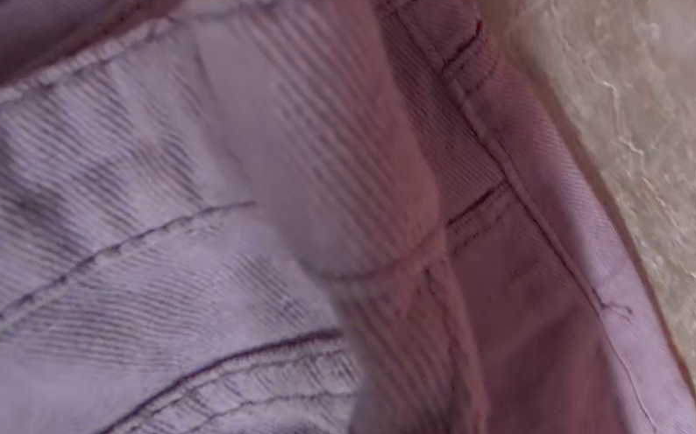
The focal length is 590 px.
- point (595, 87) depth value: 6.8 in.
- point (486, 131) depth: 6.3 in.
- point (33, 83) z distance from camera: 5.0 in.
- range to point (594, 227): 7.4 in.
